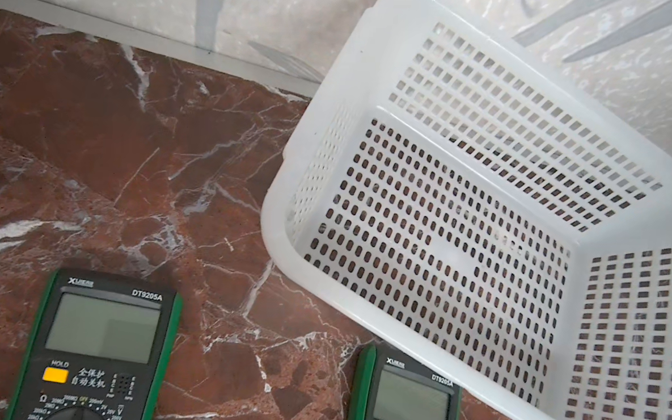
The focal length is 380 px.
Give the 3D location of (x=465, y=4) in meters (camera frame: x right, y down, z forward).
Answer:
(0.108, -0.161, 0.359)

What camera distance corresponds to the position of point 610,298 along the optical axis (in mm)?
386

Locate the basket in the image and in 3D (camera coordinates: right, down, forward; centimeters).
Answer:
(451, 247), at (11.0, 3.6, 38.2)

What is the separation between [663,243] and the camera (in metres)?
0.385

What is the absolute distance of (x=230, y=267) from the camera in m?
0.305

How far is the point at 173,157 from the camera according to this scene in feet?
1.054

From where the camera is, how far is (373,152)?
1.288ft

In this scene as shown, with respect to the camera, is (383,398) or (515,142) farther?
(515,142)

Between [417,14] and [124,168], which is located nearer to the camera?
[124,168]

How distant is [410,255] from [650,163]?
22.2cm

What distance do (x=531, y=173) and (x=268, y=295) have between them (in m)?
0.295

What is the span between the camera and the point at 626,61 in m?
0.409

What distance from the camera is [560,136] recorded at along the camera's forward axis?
0.388 meters

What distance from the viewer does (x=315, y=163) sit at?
265 millimetres

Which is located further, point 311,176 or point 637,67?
point 637,67

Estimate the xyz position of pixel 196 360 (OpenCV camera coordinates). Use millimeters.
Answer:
(-106, 106, 269)

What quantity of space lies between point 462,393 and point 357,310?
156mm

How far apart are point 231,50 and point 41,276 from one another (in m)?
0.263
